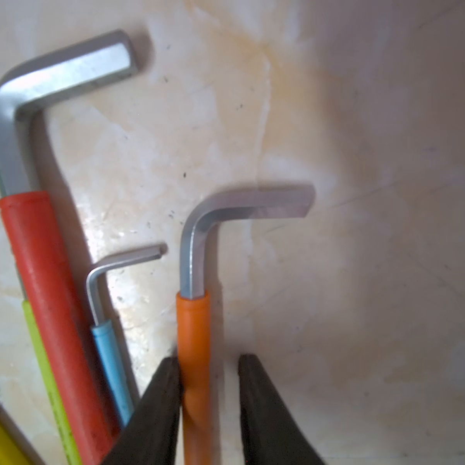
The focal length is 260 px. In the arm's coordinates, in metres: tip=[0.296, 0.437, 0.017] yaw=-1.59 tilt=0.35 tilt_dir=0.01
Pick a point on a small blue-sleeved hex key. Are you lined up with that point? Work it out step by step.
Small blue-sleeved hex key: pixel (109, 358)
Spot straight below the gripper: (207, 378)
Error right in the image: about -0.035 m
Error up in the image: about 0.008 m
Image right, in the arm's axes = (cos(yaw), sin(yaw)) = (cos(-1.59), sin(-1.59)) = (-0.019, -1.000)
Image up, in the arm's axes = (-sin(yaw), cos(yaw)) = (1.000, -0.019)
Move = error right * image right + error up * image up = -0.035 * (-0.019, -1.000) + 0.008 * (1.000, -0.019) = (0.009, 0.035) m
Goal = tip + move = (0.296, 0.437) + (0.009, 0.035) = (0.305, 0.472) m
Length of the move = sqrt(0.009^2 + 0.035^2) = 0.036 m
Lined up (within 0.02 m)? 0.036 >= 0.02, so no
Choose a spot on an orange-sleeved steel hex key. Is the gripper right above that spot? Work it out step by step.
Orange-sleeved steel hex key: pixel (193, 321)
Spot straight below the gripper: (207, 378)
Error right in the image: about -0.004 m
Error up in the image: about 0.025 m
Image right, in the arm's axes = (cos(yaw), sin(yaw)) = (cos(-1.59), sin(-1.59)) = (-0.019, -1.000)
Image up, in the arm's axes = (-sin(yaw), cos(yaw)) = (1.000, -0.019)
Move = error right * image right + error up * image up = -0.004 * (-0.019, -1.000) + 0.025 * (1.000, -0.019) = (0.025, 0.004) m
Goal = tip + move = (0.296, 0.437) + (0.025, 0.004) = (0.321, 0.441) m
Length of the move = sqrt(0.025^2 + 0.004^2) = 0.025 m
Lined up (within 0.02 m)? 0.025 >= 0.02, so no
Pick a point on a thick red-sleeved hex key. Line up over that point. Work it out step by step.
Thick red-sleeved hex key: pixel (45, 282)
Spot straight below the gripper: (207, 378)
Error right in the image: about -0.052 m
Error up in the image: about 0.036 m
Image right, in the arm's axes = (cos(yaw), sin(yaw)) = (cos(-1.59), sin(-1.59)) = (-0.019, -1.000)
Image up, in the arm's axes = (-sin(yaw), cos(yaw)) = (1.000, -0.019)
Move = error right * image right + error up * image up = -0.052 * (-0.019, -1.000) + 0.036 * (1.000, -0.019) = (0.037, 0.051) m
Goal = tip + move = (0.296, 0.437) + (0.037, 0.051) = (0.333, 0.488) m
Length of the move = sqrt(0.037^2 + 0.051^2) = 0.063 m
Lined up before the move (within 0.02 m)? 0.063 >= 0.02, so no
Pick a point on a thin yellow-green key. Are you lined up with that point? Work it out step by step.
Thin yellow-green key: pixel (47, 387)
Spot straight below the gripper: (207, 378)
Error right in the image: about -0.057 m
Error up in the image: about -0.002 m
Image right, in the arm's axes = (cos(yaw), sin(yaw)) = (cos(-1.59), sin(-1.59)) = (-0.019, -1.000)
Image up, in the arm's axes = (-sin(yaw), cos(yaw)) = (1.000, -0.019)
Move = error right * image right + error up * image up = -0.057 * (-0.019, -1.000) + (-0.002) * (1.000, -0.019) = (-0.001, 0.057) m
Goal = tip + move = (0.296, 0.437) + (-0.001, 0.057) = (0.295, 0.494) m
Length of the move = sqrt((-0.001)^2 + 0.057^2) = 0.057 m
Lined up (within 0.02 m)? 0.057 >= 0.02, so no
